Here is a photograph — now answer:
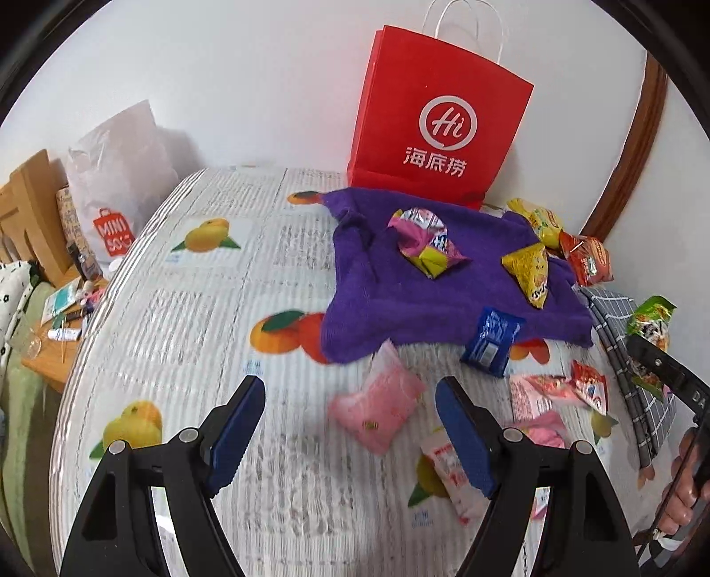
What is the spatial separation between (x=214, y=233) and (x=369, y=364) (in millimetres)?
238

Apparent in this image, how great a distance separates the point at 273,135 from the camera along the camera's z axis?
1.283ft

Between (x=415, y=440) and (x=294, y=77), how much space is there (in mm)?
507

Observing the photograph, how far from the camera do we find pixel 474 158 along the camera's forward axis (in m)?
0.325

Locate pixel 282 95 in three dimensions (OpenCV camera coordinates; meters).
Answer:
(-0.111, -0.350, 0.337)

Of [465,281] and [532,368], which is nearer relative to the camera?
[532,368]

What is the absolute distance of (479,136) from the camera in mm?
296

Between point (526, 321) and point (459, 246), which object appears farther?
point (459, 246)

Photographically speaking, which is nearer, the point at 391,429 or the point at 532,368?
the point at 391,429

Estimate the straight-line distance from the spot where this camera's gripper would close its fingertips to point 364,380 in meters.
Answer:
0.085

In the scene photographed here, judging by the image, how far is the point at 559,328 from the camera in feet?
0.864

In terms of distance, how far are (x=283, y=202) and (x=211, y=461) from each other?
35.7 centimetres

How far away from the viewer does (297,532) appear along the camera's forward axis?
0.420 ft

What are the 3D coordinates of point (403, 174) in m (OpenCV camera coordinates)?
(0.077, -0.194, 0.356)

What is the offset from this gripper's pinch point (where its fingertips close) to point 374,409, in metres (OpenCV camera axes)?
(0.017, 0.035, 0.048)

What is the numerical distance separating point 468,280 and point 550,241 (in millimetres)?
295

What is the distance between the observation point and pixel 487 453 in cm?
6.4

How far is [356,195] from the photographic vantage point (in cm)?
33.6

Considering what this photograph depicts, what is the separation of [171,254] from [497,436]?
33.1cm

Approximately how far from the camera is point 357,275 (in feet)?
0.769

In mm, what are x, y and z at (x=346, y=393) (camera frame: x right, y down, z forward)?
(-3, 66, 202)

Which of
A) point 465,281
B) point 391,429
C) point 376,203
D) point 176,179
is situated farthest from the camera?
point 176,179

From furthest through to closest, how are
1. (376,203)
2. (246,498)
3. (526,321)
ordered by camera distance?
(376,203) → (526,321) → (246,498)

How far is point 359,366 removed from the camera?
0.715 ft

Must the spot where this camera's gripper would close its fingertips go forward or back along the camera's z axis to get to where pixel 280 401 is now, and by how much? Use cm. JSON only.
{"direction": "forward", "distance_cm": 5.8}

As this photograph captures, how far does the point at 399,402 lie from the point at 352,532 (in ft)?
0.330

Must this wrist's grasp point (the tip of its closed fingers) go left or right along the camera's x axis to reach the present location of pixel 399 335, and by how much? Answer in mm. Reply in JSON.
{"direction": "right", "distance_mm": 42}
